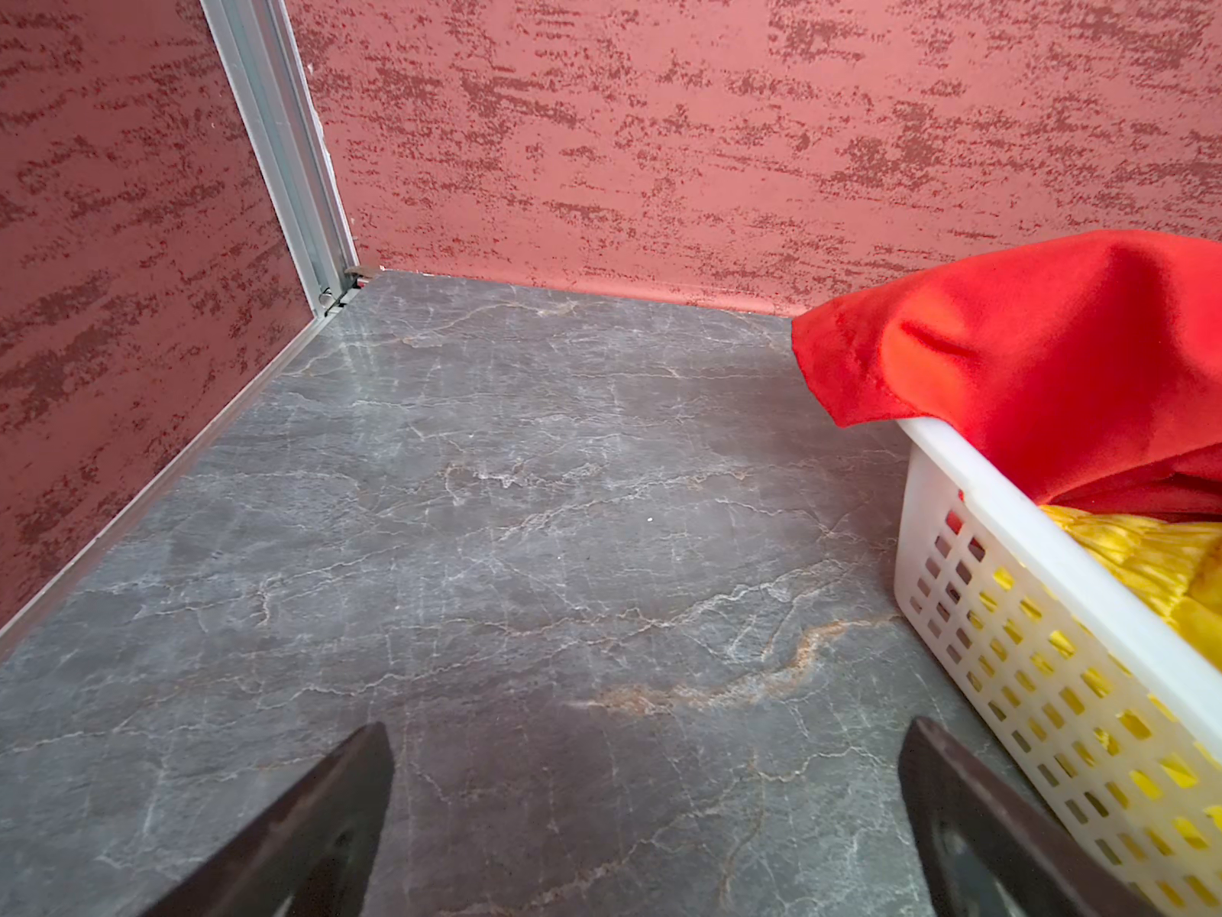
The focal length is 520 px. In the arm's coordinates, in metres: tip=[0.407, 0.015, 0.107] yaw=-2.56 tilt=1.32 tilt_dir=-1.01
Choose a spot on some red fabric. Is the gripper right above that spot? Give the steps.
Red fabric: pixel (1156, 374)
Going straight down, the gripper lands at: (614, 886)
Gap right in the image ≈ 0.131 m
Gap up in the image ≈ 0.074 m
Image right, in the arm's axes = (cos(yaw), sin(yaw)) = (cos(-2.56), sin(-2.56)) = (-0.836, -0.549)
Image up, in the arm's axes = (-sin(yaw), cos(yaw)) = (0.549, -0.836)
Move = gap right · image right + gap up · image up = 0.131 · (-0.836, -0.549) + 0.074 · (0.549, -0.836) = (-0.069, -0.134) m
Goal = tip + move = (0.407, 0.015) + (-0.069, -0.134) = (0.338, -0.119) m
Distance to move = √((-0.069)² + (-0.134)²) = 0.151 m
Lined up (within 0.02 m)? 0.151 ≥ 0.02, so no
